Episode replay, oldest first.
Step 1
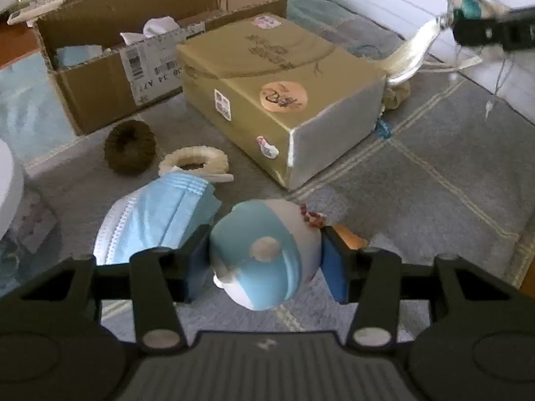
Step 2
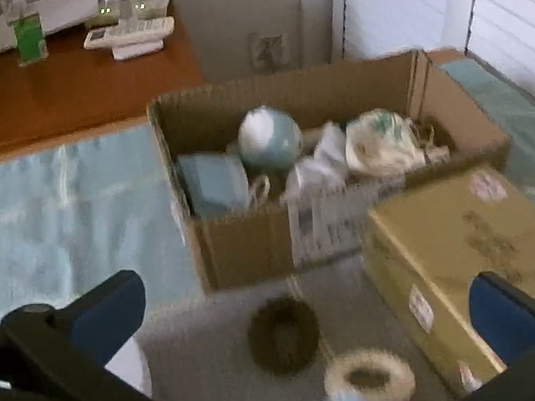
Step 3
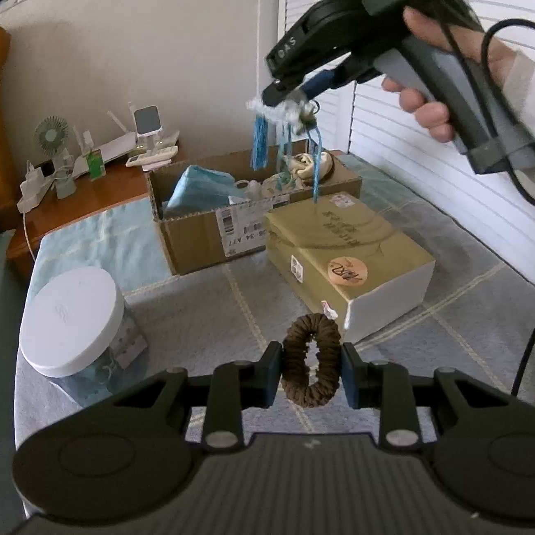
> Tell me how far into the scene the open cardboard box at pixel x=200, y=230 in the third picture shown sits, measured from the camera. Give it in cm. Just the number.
27.2
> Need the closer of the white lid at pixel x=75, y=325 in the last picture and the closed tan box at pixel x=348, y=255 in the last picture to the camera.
white lid
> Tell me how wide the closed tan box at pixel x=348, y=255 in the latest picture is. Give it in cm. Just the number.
14.7
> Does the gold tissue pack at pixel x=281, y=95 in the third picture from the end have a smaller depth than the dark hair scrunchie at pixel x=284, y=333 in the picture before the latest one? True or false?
True.
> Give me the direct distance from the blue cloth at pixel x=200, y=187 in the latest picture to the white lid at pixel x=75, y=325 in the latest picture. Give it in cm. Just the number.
17.4
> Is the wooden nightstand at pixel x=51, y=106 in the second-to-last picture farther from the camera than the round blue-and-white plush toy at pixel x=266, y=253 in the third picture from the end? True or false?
True.
